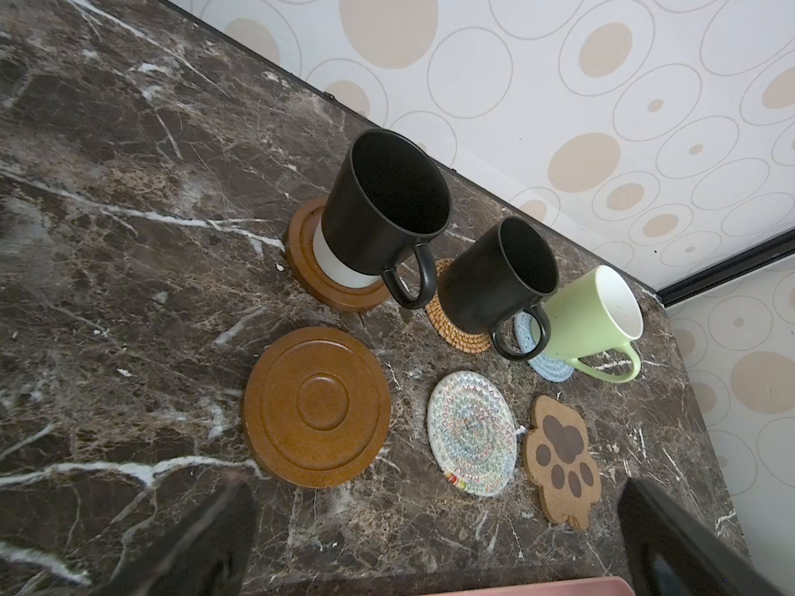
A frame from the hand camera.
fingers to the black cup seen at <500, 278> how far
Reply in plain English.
The black cup seen at <500, 278> lies roughly 252 mm from the fingertips.
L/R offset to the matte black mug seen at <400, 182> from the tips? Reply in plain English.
For the fingers to line up with the matte black mug seen at <400, 182>, the hand should shift 28 mm to the left.
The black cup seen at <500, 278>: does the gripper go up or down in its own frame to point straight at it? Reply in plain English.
In the end effector's frame, pointing straight at the black cup seen at <500, 278> requires the gripper to move down.
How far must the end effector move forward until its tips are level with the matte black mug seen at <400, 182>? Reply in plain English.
The forward offset of the matte black mug seen at <400, 182> from the gripper's fingertips along the approach axis is 257 mm.
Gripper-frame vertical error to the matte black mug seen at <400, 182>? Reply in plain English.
For the arm to point straight at the matte black mug seen at <400, 182>, its up/down shift in the gripper's own frame is 25 mm up.
